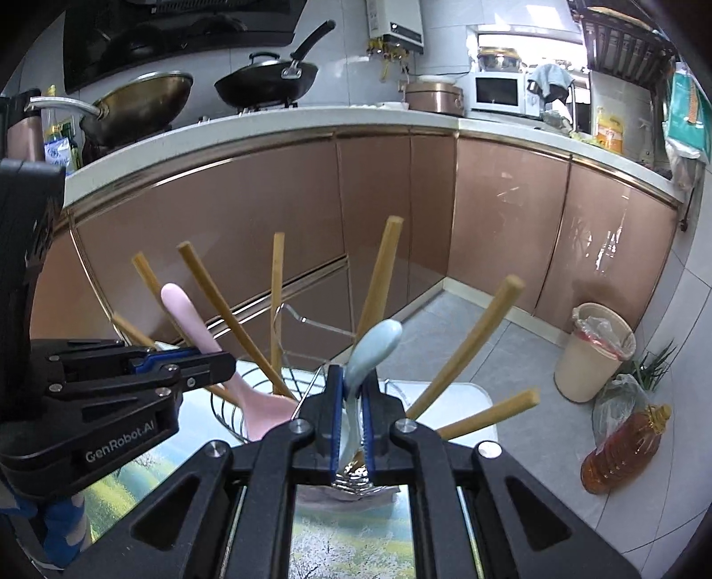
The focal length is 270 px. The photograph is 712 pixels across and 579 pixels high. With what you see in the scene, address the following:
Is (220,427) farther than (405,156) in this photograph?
No

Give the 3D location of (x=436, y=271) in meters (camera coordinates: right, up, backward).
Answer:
(0.360, 0.125, -1.136)

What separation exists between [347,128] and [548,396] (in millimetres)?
1033

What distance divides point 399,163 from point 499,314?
2.417 feet

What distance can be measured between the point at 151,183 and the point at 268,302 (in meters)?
0.362

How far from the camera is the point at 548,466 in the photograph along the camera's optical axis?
54.0 centimetres

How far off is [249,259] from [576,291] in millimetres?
1065

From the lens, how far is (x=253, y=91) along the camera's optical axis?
55.1 centimetres

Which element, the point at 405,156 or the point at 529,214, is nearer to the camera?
the point at 405,156

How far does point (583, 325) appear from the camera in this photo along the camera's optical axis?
617 mm

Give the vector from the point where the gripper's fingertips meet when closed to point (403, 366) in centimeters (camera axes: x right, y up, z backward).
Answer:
(17.9, -19.8, -80.3)

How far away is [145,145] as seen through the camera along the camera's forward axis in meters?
0.283

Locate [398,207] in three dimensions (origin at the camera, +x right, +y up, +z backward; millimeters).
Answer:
(140, 281, -788)

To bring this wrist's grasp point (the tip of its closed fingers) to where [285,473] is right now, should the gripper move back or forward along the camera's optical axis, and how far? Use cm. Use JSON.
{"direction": "back", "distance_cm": 7.2}

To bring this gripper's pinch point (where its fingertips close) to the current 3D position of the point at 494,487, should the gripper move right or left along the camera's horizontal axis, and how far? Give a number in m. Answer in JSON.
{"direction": "right", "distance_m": 0.034}

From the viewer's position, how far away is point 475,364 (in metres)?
0.903

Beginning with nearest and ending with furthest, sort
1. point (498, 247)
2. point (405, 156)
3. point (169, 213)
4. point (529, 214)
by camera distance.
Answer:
point (169, 213), point (405, 156), point (529, 214), point (498, 247)

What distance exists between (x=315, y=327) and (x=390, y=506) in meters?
0.559

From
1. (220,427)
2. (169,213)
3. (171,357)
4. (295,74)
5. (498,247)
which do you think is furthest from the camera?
(498,247)

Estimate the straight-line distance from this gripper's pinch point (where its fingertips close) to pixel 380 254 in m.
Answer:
0.066

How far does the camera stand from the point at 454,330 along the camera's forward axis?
1.062 m

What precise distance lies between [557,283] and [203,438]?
3.680 ft

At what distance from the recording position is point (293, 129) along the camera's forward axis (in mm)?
460

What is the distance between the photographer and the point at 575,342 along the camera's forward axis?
0.656 m

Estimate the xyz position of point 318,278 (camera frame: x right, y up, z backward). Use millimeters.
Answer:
(-86, 55, -681)

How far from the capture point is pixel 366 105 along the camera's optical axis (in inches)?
45.43
